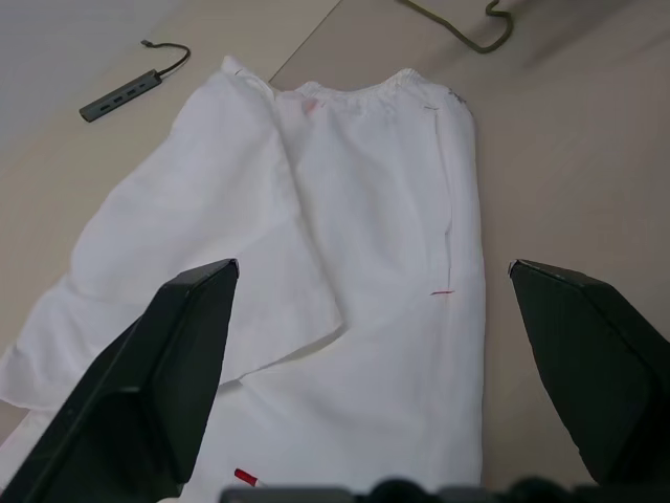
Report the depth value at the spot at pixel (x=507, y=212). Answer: 230 mm
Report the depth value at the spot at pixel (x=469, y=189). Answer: 243 mm
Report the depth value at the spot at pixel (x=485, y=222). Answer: 232 mm
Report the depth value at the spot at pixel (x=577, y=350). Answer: 76 mm
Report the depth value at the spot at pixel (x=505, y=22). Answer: 365 mm
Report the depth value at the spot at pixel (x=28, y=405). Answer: 240 mm
